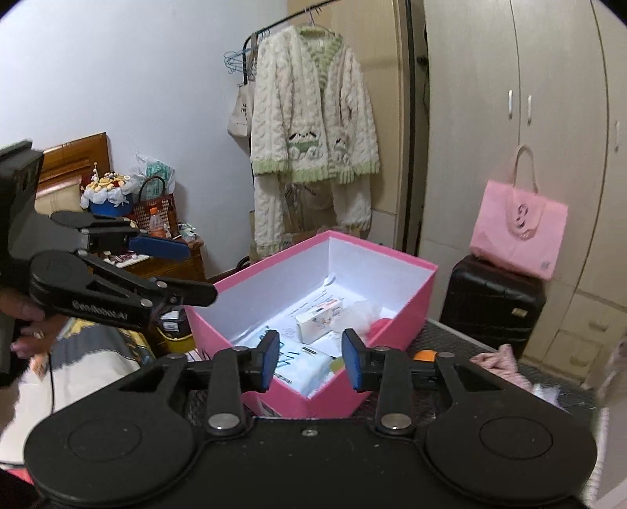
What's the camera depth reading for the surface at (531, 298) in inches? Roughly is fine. 28
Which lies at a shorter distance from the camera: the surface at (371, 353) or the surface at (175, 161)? surface at (371, 353)
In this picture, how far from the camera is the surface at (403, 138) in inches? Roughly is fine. 45
